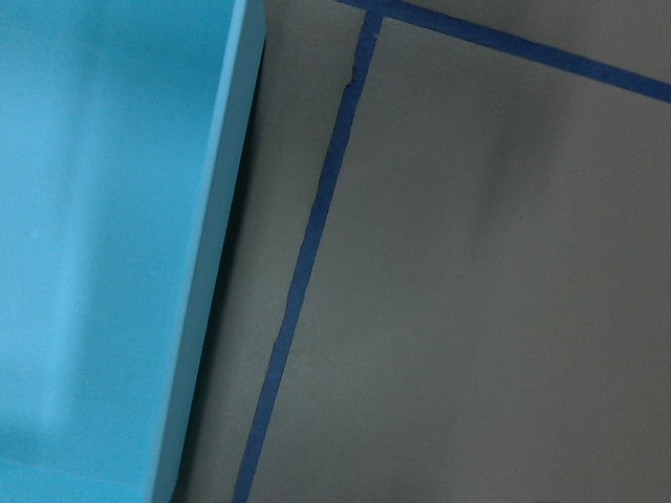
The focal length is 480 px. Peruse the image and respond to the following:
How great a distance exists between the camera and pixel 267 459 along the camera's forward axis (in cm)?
31.8

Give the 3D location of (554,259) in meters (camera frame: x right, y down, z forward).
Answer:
(0.134, 0.006, 0.300)

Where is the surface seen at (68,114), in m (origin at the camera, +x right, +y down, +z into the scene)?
(-0.156, -0.079, 0.281)

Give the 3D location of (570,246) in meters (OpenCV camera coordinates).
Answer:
(0.144, -0.002, 0.299)

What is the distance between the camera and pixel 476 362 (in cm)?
31.0

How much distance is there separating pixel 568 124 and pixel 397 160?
0.103m

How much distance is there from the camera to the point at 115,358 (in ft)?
1.001

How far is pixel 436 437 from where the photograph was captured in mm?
318

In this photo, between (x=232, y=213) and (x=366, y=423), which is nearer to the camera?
(x=232, y=213)

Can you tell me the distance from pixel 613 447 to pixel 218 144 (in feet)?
1.044

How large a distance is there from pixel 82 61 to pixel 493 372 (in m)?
0.311

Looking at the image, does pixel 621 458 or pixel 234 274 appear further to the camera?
pixel 621 458

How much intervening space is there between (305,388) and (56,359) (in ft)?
0.518

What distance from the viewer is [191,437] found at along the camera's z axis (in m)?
0.314

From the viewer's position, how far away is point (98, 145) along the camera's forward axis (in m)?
0.284

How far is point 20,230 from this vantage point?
291 mm

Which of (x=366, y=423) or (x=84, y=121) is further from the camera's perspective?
(x=366, y=423)

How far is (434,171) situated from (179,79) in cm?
15.8

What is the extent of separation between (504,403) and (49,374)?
292mm

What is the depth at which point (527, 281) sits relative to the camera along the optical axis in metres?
0.302

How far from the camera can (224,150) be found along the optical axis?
0.206 metres
